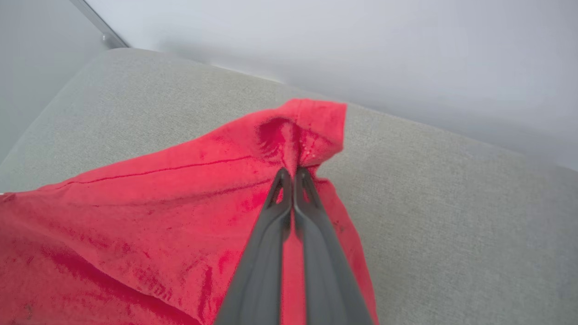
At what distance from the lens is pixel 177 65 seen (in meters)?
0.47

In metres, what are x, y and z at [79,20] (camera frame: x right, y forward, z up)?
(-0.676, 0.693, 0.461)

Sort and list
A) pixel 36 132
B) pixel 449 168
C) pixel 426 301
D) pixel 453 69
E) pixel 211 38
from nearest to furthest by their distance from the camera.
1. pixel 426 301
2. pixel 449 168
3. pixel 453 69
4. pixel 36 132
5. pixel 211 38

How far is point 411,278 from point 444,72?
344mm

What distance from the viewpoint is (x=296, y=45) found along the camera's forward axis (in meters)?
0.48

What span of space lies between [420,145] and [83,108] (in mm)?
625

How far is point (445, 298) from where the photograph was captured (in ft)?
0.77

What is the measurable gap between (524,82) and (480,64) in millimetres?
74

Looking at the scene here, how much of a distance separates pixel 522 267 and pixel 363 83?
1.295 ft

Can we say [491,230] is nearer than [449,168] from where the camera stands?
Yes

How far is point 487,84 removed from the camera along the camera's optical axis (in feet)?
1.21

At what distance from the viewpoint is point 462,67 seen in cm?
36.3

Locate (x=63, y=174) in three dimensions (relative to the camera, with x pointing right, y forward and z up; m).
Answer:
(-0.388, 0.375, -0.021)

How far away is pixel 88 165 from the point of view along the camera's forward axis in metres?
0.37

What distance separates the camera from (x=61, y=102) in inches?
18.45

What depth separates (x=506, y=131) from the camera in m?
0.43

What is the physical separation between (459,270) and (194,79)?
1.678ft

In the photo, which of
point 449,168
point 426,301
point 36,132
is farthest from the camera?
point 36,132

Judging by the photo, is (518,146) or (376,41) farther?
(518,146)

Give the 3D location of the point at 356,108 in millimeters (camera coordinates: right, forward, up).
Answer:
(112, 375, 90)

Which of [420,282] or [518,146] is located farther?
[518,146]

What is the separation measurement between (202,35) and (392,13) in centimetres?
47.2

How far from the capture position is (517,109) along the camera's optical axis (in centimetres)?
38.2
